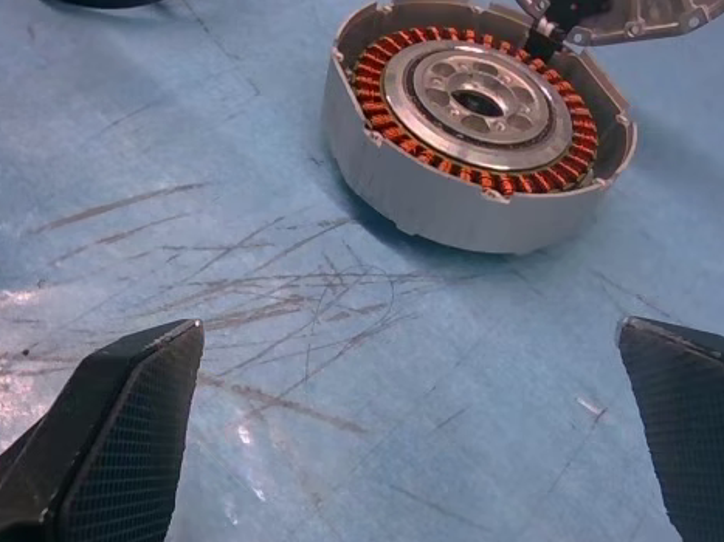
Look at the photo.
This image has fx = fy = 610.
I want the one farther from the camera, the surface at (174, 460) or the surface at (459, 203). Answer: the surface at (459, 203)
I want the one farther from the camera, the surface at (428, 420) or the surface at (208, 79). Answer: the surface at (208, 79)
If I'm looking through this camera, how far away is the surface at (295, 339) (m)? Answer: 0.166 m
What is the depth value of the surface at (527, 242) (m)? Answer: 0.186 m
Would you say the surface at (72, 140) lies more than 0.3 m from where the camera is? Answer: no
Estimate how far the surface at (208, 79) lies from the surface at (527, 242) in the physical scene. Report lengths in m. Answer: 0.125 m
